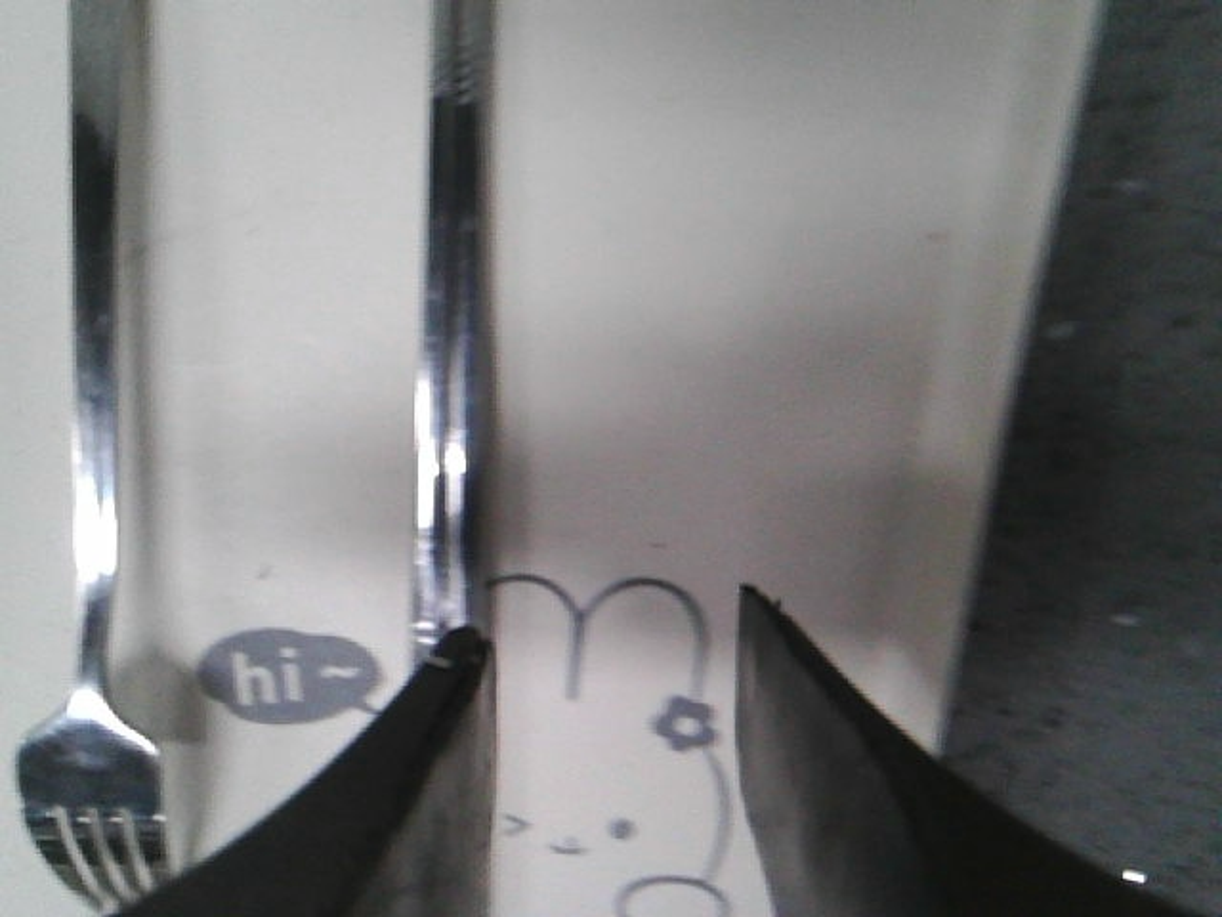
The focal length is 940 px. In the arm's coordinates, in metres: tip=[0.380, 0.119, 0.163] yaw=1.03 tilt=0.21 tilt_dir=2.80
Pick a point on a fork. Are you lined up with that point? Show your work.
Fork: at (86, 768)
Going straight down, the gripper lands at: (637, 578)
Gap right in the image ≈ -0.090 m
Gap up in the image ≈ -0.025 m
Image right, in the arm's axes = (cos(yaw), sin(yaw)) = (cos(1.03), sin(1.03)) = (0.515, 0.857)
Image up, in the arm's axes = (-sin(yaw), cos(yaw)) = (-0.857, 0.515)
Move = gap right · image right + gap up · image up = -0.090 · (0.515, 0.857) + (-0.025) · (-0.857, 0.515) = (-0.025, -0.090) m
New position = tip + move = (0.380, 0.119) + (-0.025, -0.090) = (0.355, 0.029) m
Length of the move = √((-0.025)² + (-0.090)²) = 0.093 m
Lined up (within 0.02 m)? 0.093 ≥ 0.02, so no
